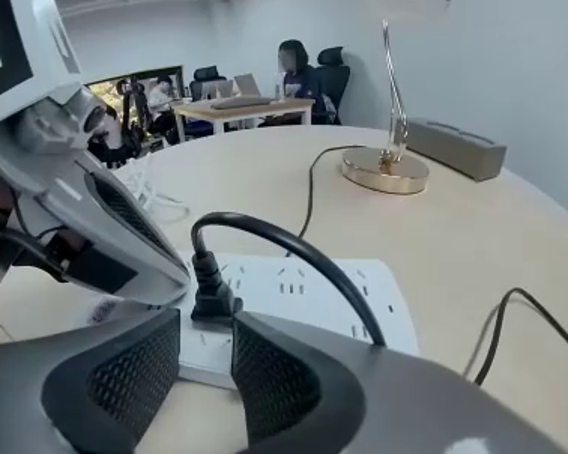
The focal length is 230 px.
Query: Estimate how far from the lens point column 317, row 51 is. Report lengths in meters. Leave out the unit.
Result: 1.87
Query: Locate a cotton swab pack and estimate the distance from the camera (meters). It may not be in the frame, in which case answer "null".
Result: null
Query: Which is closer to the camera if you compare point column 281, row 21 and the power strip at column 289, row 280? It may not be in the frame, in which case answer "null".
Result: power strip at column 289, row 280
